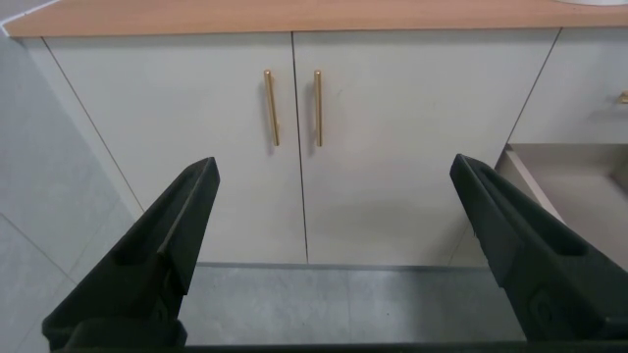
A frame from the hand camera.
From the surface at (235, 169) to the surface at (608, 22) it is 67.4 cm.
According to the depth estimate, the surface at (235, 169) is 69.1 cm from the camera.
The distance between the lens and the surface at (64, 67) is 53.4 cm.
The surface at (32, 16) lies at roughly 51.9 cm from the camera.
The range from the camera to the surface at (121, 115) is 59.9 cm.
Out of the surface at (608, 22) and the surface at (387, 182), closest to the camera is the surface at (608, 22).
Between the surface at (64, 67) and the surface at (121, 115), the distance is 11.1 cm.
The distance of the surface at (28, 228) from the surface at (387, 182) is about 67.1 cm.
